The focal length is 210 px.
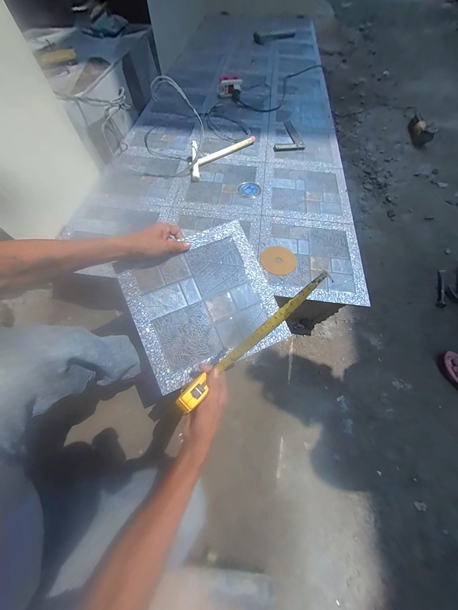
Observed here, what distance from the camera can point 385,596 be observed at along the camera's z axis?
1.505 ft

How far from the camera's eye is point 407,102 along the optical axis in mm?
1497

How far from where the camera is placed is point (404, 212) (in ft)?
3.262

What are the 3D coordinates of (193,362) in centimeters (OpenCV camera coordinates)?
(-7.2, 12.0, 43.5)

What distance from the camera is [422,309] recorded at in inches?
29.61

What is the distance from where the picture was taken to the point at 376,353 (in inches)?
27.33

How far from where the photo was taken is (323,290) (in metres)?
0.557

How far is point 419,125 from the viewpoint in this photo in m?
1.243

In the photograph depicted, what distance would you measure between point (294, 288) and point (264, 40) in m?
1.950

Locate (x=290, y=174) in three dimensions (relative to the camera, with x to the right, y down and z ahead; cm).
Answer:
(22.7, -48.4, 78.1)

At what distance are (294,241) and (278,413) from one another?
51.2cm

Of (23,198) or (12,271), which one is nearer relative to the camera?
(12,271)

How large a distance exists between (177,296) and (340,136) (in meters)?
1.441

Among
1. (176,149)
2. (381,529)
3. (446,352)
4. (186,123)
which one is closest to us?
(381,529)

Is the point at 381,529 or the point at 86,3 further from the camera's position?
the point at 86,3

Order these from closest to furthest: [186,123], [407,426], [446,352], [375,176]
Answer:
[407,426] → [446,352] → [186,123] → [375,176]

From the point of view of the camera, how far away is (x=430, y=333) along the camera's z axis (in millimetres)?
717

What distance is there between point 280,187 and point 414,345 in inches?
27.77

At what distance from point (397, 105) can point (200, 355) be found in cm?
220.7

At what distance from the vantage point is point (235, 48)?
144.2cm

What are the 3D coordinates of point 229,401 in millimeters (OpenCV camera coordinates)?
(1, 288, 627)

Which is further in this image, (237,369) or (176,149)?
(176,149)

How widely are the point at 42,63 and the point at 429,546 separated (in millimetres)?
1861
